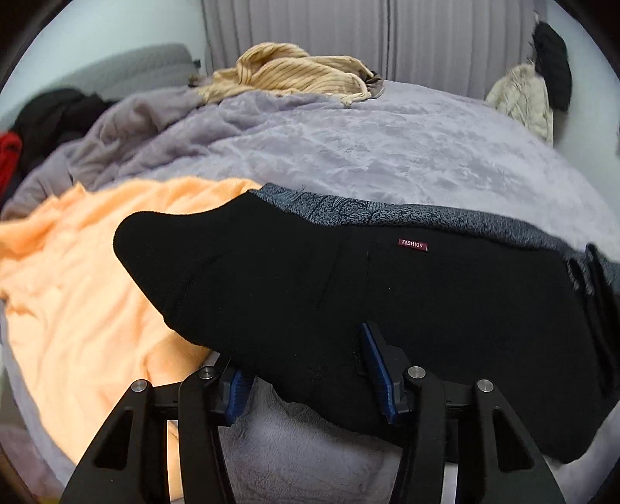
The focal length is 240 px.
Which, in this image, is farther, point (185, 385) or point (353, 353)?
point (353, 353)

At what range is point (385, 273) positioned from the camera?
0.145 metres

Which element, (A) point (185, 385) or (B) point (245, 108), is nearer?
(A) point (185, 385)

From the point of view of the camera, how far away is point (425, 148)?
310 mm

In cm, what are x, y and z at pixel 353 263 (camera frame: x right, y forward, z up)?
(2.7, 15.1, 0.0)

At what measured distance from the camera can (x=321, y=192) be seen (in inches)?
9.16

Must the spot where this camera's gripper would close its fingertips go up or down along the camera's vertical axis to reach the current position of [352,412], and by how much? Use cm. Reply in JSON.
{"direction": "down", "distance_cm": 2.5}

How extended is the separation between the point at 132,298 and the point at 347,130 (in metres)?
0.372

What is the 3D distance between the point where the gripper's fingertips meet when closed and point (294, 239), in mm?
58

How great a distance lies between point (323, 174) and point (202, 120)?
0.928 feet

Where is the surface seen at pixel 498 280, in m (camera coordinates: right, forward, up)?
(0.124, 0.123, -0.011)

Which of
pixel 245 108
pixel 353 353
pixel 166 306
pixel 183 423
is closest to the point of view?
pixel 183 423

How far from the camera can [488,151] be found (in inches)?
12.78

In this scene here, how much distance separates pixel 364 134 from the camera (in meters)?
0.336

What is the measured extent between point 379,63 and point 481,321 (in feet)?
5.510

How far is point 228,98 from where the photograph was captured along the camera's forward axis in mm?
430

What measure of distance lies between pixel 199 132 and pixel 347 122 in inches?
10.49

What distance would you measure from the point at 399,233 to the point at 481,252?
0.064m

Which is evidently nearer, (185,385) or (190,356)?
(185,385)

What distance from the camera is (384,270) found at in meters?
0.147

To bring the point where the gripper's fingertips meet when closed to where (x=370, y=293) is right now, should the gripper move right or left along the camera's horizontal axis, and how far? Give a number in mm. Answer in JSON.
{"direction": "right", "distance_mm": 34}

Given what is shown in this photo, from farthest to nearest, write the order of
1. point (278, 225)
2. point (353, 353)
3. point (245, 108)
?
point (245, 108), point (278, 225), point (353, 353)

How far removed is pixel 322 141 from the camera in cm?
31.7

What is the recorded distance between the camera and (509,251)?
0.135 meters

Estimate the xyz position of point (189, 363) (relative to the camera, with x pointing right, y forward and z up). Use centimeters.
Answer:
(-6.6, 11.1, -5.4)

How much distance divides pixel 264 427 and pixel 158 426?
0.068 metres

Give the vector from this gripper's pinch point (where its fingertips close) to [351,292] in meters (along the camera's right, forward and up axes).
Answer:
(0.023, 0.004, 0.018)
